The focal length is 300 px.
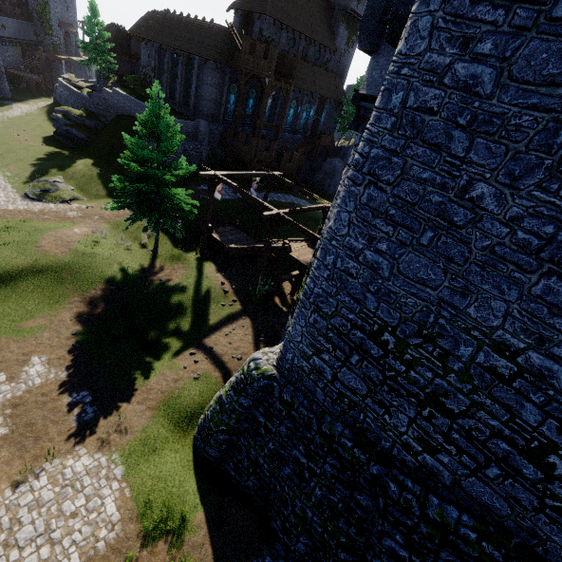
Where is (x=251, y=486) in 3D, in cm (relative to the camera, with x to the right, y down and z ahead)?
(-108, 747, 1109)

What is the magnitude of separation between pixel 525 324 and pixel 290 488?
8.51m

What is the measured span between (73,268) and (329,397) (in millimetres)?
18530

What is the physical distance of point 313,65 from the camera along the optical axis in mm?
43261

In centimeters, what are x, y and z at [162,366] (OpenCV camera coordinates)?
(-603, 439, 1554)

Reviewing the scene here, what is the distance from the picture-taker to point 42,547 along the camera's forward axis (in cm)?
900

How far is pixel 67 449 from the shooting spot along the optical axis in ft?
37.1

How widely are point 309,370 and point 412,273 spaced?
14.5 feet

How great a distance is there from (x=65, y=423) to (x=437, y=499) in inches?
523

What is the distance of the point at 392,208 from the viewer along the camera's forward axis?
6327 mm

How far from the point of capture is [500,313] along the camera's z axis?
553 centimetres

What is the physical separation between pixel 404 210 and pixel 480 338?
9.43 ft

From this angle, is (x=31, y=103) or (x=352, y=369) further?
(x=31, y=103)

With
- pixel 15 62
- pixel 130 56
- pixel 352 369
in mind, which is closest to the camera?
pixel 352 369

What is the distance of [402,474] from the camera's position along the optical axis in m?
7.65

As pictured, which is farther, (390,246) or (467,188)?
(390,246)

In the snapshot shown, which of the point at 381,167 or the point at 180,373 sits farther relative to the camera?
the point at 180,373

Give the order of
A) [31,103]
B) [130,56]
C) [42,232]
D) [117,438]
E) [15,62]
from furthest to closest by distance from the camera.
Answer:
[15,62] → [31,103] → [130,56] → [42,232] → [117,438]

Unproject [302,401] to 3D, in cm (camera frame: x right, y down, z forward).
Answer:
(68, 377, 958)

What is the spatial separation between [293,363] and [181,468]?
6.74m

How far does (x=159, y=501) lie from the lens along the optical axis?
10.6 metres

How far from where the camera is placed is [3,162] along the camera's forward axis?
30364 mm

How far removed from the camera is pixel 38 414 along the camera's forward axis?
1231cm
